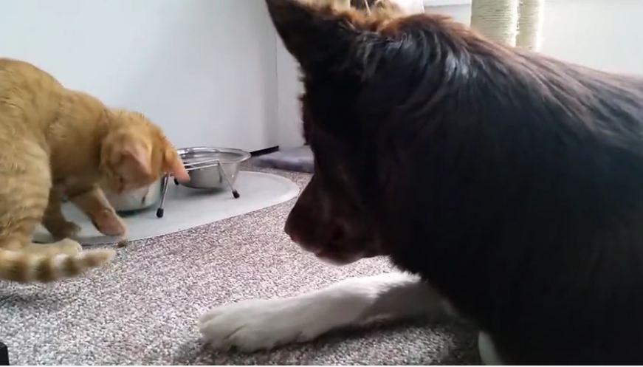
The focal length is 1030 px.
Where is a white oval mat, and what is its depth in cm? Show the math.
Location: (189, 209)
Endpoints: (34, 240), (297, 187)
Apparent span = sqrt((297 - 34)^2 + (240 - 187)^2) = 268 px
Actual span ≈ 50.0 cm
Depth = focal length * actual span / apparent span = 1030 * 50.0 / 268 = 192.2 cm
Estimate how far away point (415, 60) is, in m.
1.138
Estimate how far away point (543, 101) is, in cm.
111.2
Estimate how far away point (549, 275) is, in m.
1.102
